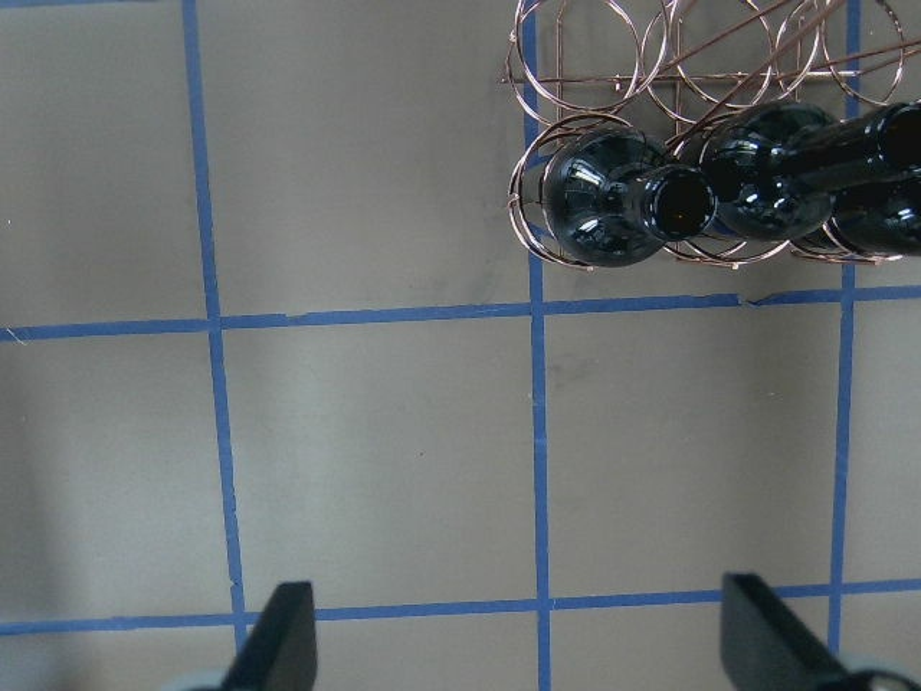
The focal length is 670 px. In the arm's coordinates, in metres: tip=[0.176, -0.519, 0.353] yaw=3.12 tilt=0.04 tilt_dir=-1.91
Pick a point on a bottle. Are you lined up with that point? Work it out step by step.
Bottle: pixel (774, 161)
Going straight down, the gripper lands at: (474, 387)
Offset right in the image ~ 0.143 m
Offset up in the image ~ 0.132 m
Image right, in the arm's axes = (cos(yaw), sin(yaw)) = (cos(3.12), sin(3.12)) = (-1.000, 0.022)
Image up, in the arm's axes = (-sin(yaw), cos(yaw)) = (-0.022, -1.000)
Move = offset right * image right + offset up * image up = 0.143 * (-1.000, 0.022) + 0.132 * (-0.022, -1.000) = (-0.146, -0.129) m
New position = tip + move = (0.176, -0.519) + (-0.146, -0.129) = (0.030, -0.648) m
Length of the move = sqrt((-0.146)**2 + (-0.129)**2) = 0.195 m
Lined up (within 0.02 m)? 0.195 >= 0.02, so no
